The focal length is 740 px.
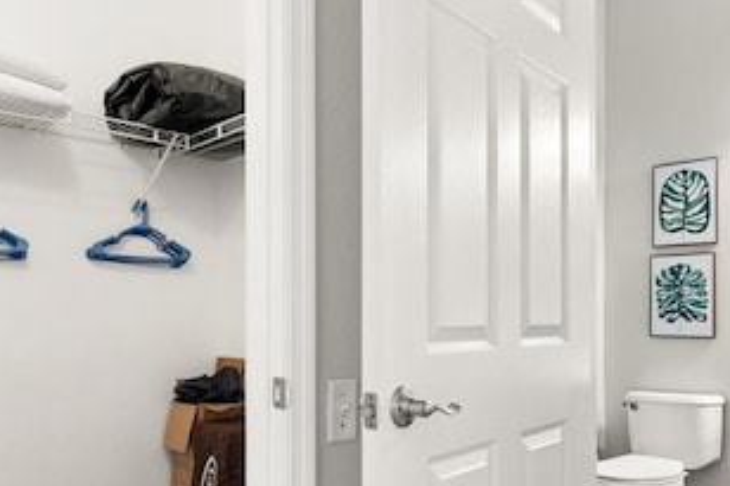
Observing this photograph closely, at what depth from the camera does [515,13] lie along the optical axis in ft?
5.17

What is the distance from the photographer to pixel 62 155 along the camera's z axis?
2769 millimetres

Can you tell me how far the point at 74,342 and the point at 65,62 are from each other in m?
1.04

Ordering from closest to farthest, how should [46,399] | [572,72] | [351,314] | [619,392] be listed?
[351,314] < [572,72] < [46,399] < [619,392]

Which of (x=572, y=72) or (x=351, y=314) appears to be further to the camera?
(x=572, y=72)

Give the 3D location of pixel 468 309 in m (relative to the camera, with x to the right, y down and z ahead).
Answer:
(0.19, 0.12, 1.35)

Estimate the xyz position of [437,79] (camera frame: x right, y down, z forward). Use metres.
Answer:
(0.12, -0.27, 1.31)

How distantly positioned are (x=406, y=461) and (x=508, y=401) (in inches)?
14.3

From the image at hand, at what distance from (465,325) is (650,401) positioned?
252 cm

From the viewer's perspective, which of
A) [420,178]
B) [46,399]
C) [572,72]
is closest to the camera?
[420,178]

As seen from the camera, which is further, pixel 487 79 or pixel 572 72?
pixel 572 72

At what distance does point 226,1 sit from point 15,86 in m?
1.13

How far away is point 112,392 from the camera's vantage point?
2.82 m

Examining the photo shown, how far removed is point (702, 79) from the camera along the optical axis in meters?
3.71

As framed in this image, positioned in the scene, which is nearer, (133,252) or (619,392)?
(133,252)

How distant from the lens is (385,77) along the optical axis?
1.18 meters

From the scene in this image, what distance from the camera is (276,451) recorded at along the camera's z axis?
1.30 meters

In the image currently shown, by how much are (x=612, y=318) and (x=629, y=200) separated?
2.02 feet

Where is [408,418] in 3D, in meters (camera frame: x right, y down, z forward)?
(0.07, 0.28, 1.15)

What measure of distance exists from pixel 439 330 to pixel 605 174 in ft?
9.95

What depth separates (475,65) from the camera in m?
1.42

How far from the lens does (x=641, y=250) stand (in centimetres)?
385

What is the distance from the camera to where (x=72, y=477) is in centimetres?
267
